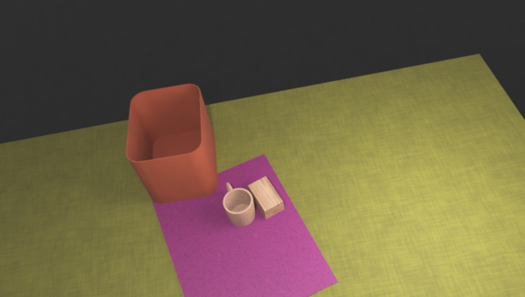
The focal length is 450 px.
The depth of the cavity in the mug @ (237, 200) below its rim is 2.5 inches.
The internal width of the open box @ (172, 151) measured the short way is 6.9 inches.
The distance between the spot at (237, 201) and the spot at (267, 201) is 3.3 inches.
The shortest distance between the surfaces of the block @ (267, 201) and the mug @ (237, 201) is 0.4 inches.
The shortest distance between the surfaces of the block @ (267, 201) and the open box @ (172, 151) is 3.5 inches.
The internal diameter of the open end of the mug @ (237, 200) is 2.5 inches.
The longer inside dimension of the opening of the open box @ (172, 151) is 8.9 inches.
